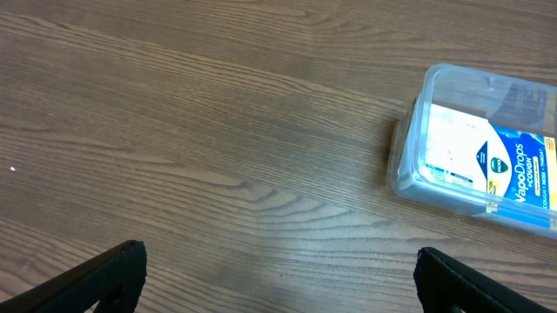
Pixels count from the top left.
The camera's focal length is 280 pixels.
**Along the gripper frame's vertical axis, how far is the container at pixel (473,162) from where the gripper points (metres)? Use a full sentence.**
For the arm to point straight at the container at pixel (473,162), its up/down shift in the end effector's frame is 0.070 m down.

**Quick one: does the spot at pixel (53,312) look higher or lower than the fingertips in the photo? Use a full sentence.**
In the photo, the spot at pixel (53,312) appears lower than the fingertips.

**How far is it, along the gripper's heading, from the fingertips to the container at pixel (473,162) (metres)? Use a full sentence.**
The gripper's remaining advance to be level with the container at pixel (473,162) is 0.208 m.

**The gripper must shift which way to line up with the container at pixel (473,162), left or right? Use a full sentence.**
The container at pixel (473,162) is positioned to the gripper's right.

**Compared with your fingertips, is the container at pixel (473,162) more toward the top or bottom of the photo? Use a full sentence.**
The container at pixel (473,162) is nearer the top of the photo than the fingertips.

